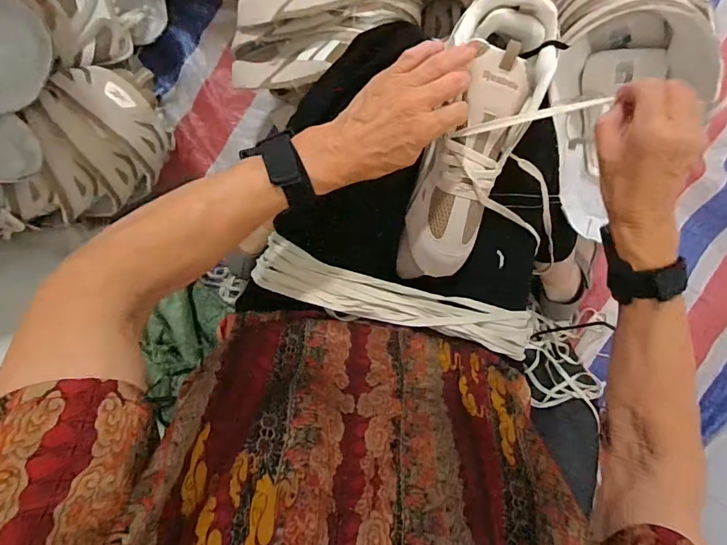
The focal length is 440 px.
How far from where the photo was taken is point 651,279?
1.053 feet

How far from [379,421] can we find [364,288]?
173mm

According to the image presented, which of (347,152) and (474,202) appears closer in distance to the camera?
(347,152)

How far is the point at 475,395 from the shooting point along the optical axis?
37.1 cm

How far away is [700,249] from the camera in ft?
2.46

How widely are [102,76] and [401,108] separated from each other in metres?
0.44

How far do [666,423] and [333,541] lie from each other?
0.872 ft

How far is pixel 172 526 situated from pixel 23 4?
602 millimetres

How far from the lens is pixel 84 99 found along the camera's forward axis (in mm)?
559

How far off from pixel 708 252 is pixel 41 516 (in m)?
0.95

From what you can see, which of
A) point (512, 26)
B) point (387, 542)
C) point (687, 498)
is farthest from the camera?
point (512, 26)

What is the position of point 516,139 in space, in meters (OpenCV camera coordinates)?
(0.146, -0.126, 0.407)

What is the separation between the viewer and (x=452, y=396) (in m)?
0.37

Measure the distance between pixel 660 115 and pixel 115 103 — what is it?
0.59 meters

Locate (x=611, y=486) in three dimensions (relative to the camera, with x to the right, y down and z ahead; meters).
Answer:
(0.195, 0.168, 0.330)

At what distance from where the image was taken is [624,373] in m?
0.34

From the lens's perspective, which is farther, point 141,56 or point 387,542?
point 141,56

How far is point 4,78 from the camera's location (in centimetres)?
55.4

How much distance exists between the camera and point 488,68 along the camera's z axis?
0.37 metres

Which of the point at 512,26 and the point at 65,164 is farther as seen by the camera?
the point at 65,164

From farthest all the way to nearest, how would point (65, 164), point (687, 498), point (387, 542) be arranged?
point (65, 164) → point (687, 498) → point (387, 542)

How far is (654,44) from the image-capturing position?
1.503ft

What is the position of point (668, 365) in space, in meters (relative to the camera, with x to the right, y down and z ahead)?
(0.235, 0.072, 0.321)
